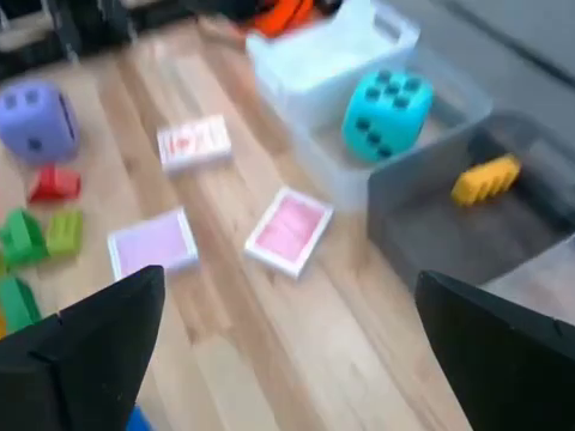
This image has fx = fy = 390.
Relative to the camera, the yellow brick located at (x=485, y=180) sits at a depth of 17.2 inches.
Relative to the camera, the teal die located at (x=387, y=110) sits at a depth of 16.7 inches.
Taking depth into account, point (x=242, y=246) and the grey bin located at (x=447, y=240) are 8.8 inches apart.
